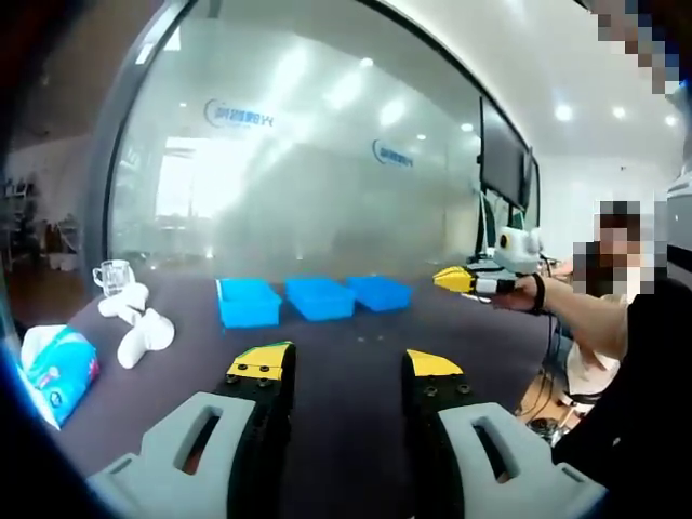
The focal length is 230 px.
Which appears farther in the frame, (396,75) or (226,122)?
(396,75)

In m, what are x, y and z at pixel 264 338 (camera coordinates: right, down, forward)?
(-0.152, 0.150, 0.356)

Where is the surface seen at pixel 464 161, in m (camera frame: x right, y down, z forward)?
(0.718, -0.579, 1.248)

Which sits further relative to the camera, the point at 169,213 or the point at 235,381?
the point at 169,213

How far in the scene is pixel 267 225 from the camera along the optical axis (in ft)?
2.247

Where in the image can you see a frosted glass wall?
(303, 162)

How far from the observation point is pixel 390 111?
0.880 metres

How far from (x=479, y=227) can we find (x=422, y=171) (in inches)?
15.44

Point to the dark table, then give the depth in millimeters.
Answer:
(346,335), 418 millimeters

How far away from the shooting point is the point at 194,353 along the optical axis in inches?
10.18

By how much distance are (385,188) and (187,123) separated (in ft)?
2.597

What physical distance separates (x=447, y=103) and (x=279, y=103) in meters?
1.045

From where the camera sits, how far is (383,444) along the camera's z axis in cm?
16.4

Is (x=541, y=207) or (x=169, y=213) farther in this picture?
(x=541, y=207)

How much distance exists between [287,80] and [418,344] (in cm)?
88.4

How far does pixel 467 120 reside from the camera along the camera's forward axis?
124.2cm

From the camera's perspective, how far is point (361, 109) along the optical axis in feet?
2.620

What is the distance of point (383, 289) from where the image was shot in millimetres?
690

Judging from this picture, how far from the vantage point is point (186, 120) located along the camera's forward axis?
0.468 meters
